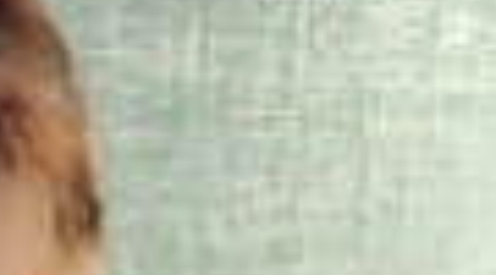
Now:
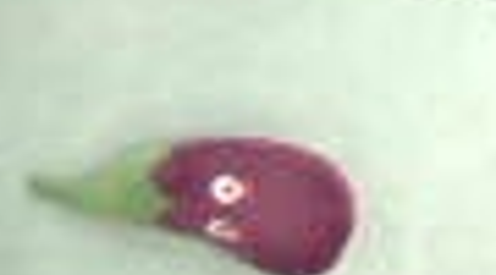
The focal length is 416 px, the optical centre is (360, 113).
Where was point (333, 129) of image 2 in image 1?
out of view
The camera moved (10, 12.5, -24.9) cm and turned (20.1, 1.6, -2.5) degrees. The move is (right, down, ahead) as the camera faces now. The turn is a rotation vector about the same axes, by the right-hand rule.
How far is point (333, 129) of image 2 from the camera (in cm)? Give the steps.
In image 1: out of view, so can't triangulate
Depth by eye: about 33.1 cm
